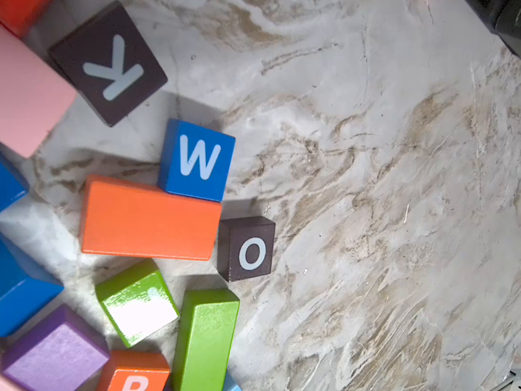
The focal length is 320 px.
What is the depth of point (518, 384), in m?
0.647
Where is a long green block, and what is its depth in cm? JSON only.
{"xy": [210, 307], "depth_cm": 17.6}
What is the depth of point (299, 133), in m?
0.190
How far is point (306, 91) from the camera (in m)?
0.183
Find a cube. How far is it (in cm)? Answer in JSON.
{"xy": [60, 353], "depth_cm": 14.1}
